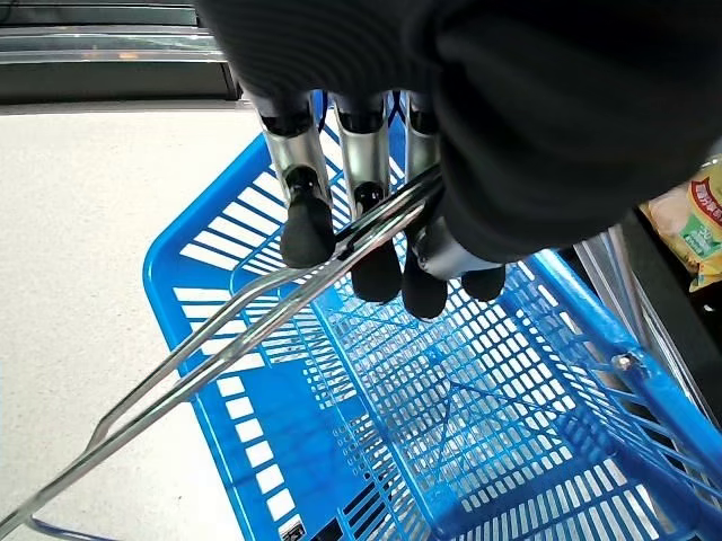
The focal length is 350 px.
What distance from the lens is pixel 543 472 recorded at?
1.072 feet

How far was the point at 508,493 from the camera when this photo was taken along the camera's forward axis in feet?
1.10

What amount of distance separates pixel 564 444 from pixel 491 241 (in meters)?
0.33

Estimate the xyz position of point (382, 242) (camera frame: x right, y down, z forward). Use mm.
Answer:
(4, -15, 111)

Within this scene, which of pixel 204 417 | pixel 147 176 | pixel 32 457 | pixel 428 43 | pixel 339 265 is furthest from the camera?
pixel 147 176

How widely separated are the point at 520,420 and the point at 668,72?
36.0 centimetres

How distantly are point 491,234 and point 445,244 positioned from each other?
0.02 metres

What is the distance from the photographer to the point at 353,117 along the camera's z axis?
0.353 feet

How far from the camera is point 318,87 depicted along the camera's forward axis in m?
0.07

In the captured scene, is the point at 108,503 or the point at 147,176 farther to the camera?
the point at 147,176

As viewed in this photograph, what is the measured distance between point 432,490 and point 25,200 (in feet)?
2.25

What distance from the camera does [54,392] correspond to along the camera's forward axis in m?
0.43

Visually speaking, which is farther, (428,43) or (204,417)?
(204,417)

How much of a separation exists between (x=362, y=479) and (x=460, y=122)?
0.34 meters

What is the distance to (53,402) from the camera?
16.74 inches

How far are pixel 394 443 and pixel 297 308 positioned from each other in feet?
1.01

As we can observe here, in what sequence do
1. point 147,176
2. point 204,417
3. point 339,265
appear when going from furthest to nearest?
point 147,176 > point 204,417 > point 339,265

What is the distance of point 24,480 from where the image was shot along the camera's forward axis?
38.8cm

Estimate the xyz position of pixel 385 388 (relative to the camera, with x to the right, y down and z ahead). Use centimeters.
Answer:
(1.8, 10.9, 39.3)

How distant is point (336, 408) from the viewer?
36.4cm

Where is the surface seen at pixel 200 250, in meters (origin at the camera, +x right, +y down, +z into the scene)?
(-0.145, -0.034, 0.305)

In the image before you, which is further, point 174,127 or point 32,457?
point 174,127

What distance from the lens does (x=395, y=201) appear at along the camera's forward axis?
0.353 feet
